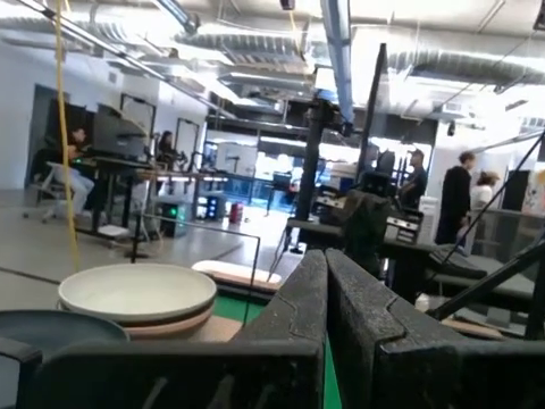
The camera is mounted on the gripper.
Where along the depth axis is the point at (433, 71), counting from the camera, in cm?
around 368.3 cm
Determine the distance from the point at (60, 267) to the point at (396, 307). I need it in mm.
around 3601 mm
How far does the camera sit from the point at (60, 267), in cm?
around 314.7 cm
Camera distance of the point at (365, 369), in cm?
around 6.4 cm
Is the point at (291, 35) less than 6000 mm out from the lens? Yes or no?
yes
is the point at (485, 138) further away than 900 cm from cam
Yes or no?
no
